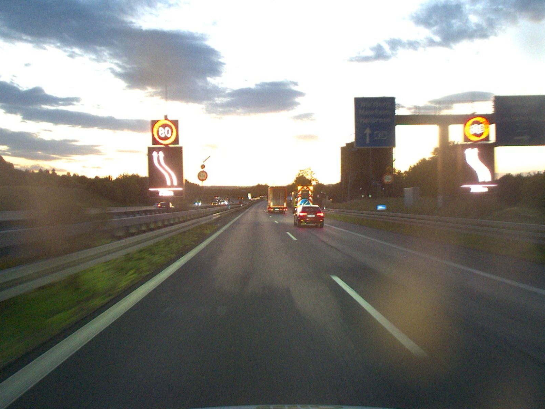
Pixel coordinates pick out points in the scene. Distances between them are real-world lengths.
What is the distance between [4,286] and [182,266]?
24.6 ft

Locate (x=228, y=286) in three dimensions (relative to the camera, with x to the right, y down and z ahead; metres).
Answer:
(-0.85, 1.48, 10.46)

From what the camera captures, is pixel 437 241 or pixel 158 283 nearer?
pixel 158 283

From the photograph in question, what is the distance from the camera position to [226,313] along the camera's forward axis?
7.74m

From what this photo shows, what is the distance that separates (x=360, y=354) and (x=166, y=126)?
23.4 meters

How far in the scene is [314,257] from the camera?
1628cm

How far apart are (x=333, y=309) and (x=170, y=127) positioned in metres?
21.1

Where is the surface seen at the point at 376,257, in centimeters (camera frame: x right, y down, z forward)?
(307, 149, 1616)

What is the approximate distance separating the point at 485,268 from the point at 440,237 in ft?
36.8

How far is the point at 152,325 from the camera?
6.91m

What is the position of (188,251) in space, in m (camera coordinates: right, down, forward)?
(-2.69, 1.44, 17.59)

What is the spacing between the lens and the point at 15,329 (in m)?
6.29

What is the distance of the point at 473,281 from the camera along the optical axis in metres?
11.4

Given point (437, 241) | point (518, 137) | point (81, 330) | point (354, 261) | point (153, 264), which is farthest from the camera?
point (518, 137)

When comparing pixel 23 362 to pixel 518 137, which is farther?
pixel 518 137

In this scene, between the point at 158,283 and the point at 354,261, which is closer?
the point at 158,283

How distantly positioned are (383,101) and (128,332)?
35.4m

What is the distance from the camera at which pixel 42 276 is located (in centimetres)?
732

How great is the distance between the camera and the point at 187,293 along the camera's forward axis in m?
9.55

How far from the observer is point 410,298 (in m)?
9.18

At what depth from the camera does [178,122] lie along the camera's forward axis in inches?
1093

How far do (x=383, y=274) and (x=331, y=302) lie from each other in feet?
12.8

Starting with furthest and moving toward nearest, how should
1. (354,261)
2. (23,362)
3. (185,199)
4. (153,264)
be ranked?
(185,199), (354,261), (153,264), (23,362)
